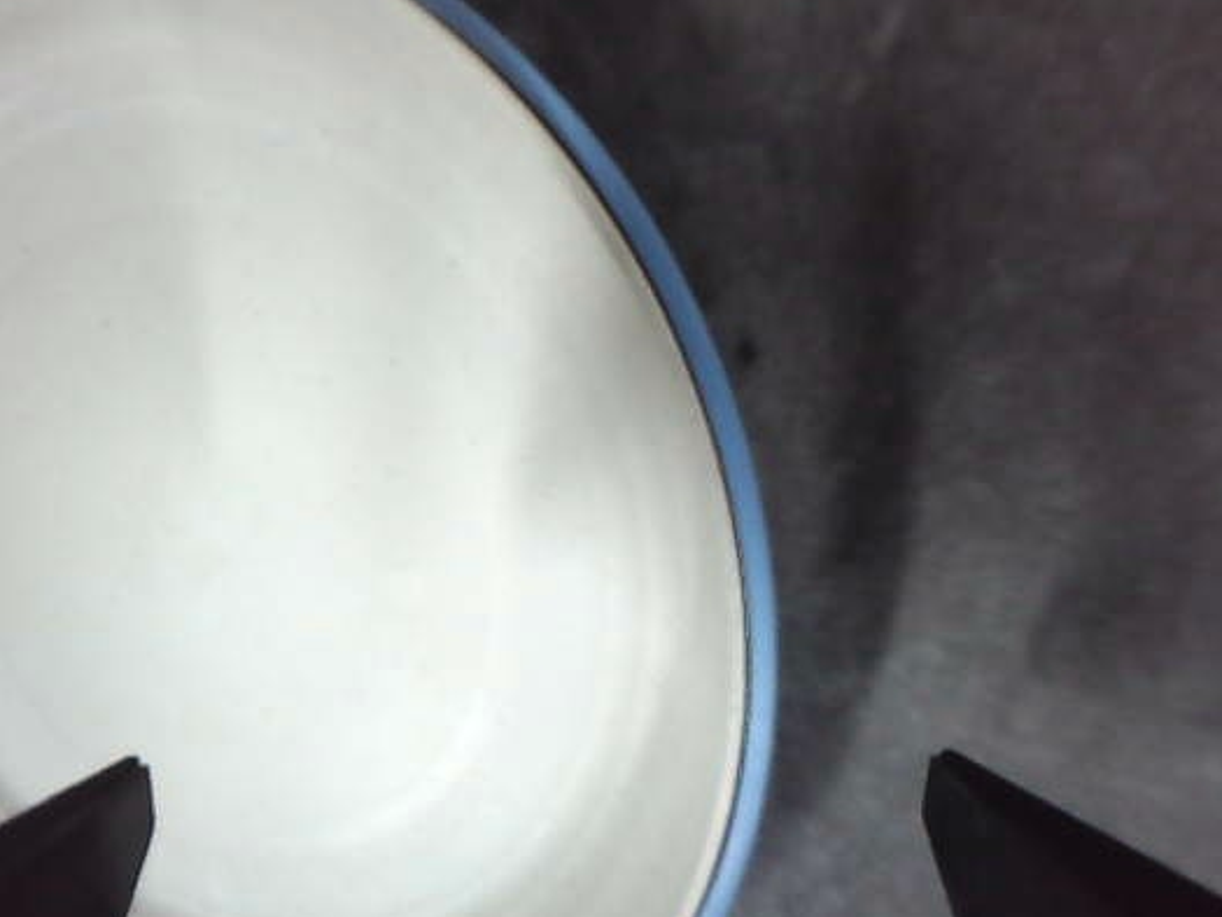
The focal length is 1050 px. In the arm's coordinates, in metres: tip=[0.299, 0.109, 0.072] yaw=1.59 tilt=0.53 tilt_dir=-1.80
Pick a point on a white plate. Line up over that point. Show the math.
White plate: pixel (248, 439)
Going straight down, the gripper lands at: (669, 685)
Gap right in the picture: about -0.079 m
Gap up in the picture: about 0.030 m
Picture right, in the arm's axes = (cos(yaw), sin(yaw)) = (cos(1.59), sin(1.59)) = (-0.019, 1.000)
Picture up, in the arm's axes = (-sin(yaw), cos(yaw)) = (-1.000, -0.019)
Move = gap right * picture right + gap up * picture up = -0.079 * (-0.019, 1.000) + 0.030 * (-1.000, -0.019) = (-0.028, -0.080) m
Goal = tip + move = (0.299, 0.109) + (-0.028, -0.080) = (0.271, 0.029) m
Length of the move = sqrt((-0.028)^2 + (-0.080)^2) = 0.085 m
Lined up to begin with (within 0.02 m)? 0.085 >= 0.02, so no
